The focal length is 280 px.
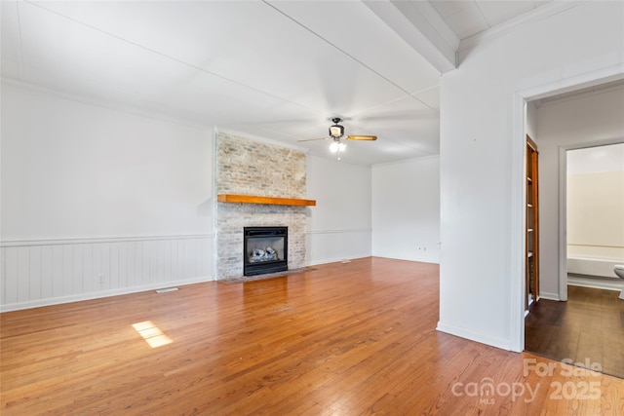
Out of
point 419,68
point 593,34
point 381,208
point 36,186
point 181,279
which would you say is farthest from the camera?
point 381,208

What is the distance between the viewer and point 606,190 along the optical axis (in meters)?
5.27

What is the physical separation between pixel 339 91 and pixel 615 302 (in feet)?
15.8

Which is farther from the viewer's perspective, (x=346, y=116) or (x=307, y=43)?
(x=346, y=116)

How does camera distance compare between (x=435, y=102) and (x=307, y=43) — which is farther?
(x=435, y=102)

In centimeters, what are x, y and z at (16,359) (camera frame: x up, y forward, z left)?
(-131, 239, 257)

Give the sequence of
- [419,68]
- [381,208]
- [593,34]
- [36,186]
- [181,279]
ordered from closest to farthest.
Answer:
1. [593,34]
2. [419,68]
3. [36,186]
4. [181,279]
5. [381,208]

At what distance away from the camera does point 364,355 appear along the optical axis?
8.04ft

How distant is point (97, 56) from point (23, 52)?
761 millimetres

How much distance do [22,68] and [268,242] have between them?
466 cm

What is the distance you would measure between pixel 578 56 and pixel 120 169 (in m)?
5.66

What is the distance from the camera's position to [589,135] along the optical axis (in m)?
3.83

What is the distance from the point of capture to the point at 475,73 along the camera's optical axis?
2.78m

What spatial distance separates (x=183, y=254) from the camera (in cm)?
504

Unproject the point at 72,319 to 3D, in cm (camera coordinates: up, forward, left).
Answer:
(-133, 331, 287)

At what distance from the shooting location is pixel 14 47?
9.39 feet

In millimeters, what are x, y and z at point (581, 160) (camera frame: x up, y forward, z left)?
(968, 5582, -5461)

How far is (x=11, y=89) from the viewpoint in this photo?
3570 millimetres

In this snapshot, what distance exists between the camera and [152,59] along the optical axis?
3031mm

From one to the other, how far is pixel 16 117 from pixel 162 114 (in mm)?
1761

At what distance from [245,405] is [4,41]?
4.10 meters

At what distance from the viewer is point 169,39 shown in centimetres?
267

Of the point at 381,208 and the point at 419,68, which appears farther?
the point at 381,208
